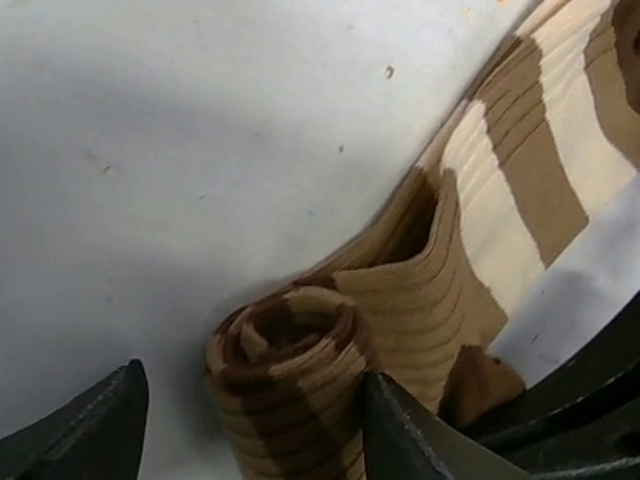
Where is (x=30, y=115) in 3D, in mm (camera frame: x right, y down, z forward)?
(-53, -23, 122)

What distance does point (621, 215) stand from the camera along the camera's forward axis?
0.859 ft

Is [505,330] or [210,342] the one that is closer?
[210,342]

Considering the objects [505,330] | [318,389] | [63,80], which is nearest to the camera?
[63,80]

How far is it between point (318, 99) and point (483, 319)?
0.09m

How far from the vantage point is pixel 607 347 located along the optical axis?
0.20 meters

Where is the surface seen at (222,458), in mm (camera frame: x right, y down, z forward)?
(-25, 57, 171)

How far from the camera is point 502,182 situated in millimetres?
204

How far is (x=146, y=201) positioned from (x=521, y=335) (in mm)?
153

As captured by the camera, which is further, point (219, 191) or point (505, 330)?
point (505, 330)

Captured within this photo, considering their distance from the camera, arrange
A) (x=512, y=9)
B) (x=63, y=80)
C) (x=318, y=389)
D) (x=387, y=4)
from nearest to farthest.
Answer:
(x=63, y=80), (x=318, y=389), (x=387, y=4), (x=512, y=9)

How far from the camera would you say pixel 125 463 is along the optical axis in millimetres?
126

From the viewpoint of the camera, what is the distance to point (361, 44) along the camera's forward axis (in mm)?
165

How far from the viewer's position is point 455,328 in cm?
18.5

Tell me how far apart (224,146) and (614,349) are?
0.13 metres

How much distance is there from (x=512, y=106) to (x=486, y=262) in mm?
47

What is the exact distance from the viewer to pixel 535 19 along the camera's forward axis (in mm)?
197

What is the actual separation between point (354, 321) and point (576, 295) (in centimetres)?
13.8

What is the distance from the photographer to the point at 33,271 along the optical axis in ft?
0.42

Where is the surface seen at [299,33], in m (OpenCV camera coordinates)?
(-0.005, -0.045, 0.154)

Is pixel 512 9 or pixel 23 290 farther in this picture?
pixel 512 9

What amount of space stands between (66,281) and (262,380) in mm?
45

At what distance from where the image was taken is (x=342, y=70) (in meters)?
0.16
